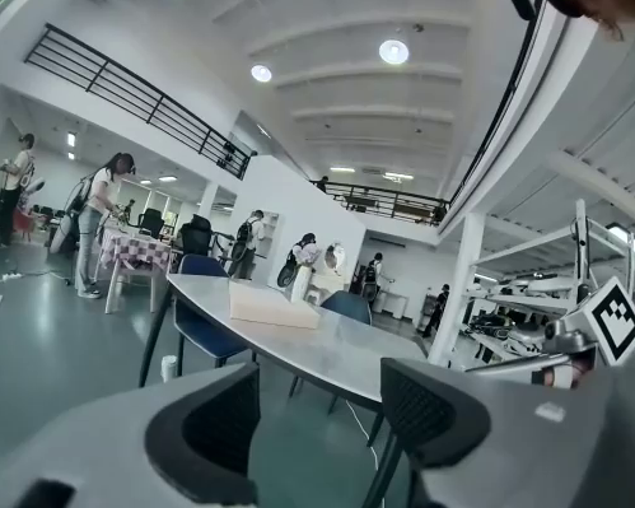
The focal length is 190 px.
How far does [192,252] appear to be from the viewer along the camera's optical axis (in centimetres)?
209.3

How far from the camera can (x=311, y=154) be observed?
27.326 ft

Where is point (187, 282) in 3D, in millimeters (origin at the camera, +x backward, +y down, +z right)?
(-790, 122, -605)

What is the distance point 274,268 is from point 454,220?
400.7 cm

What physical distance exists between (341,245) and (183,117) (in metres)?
4.702

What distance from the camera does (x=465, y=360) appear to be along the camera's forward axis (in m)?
1.825

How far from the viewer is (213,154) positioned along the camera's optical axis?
448.9cm

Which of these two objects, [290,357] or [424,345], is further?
[424,345]

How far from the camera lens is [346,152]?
7607mm

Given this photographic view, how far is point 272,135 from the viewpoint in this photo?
20.241 ft

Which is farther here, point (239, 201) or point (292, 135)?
point (292, 135)

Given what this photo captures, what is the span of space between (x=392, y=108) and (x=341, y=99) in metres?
1.569

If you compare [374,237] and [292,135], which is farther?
[292,135]

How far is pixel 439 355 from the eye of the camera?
7.448ft

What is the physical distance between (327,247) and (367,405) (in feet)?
12.683

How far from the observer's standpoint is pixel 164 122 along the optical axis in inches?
123.96

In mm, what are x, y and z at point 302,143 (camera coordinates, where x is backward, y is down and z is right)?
(-7575, -4681, -641)
